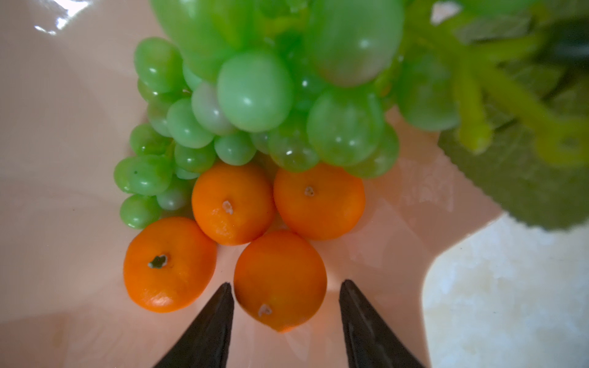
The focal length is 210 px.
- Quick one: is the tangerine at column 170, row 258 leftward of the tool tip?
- Yep
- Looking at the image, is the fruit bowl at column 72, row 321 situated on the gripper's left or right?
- Left
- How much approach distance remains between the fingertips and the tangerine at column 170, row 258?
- 0.009 metres
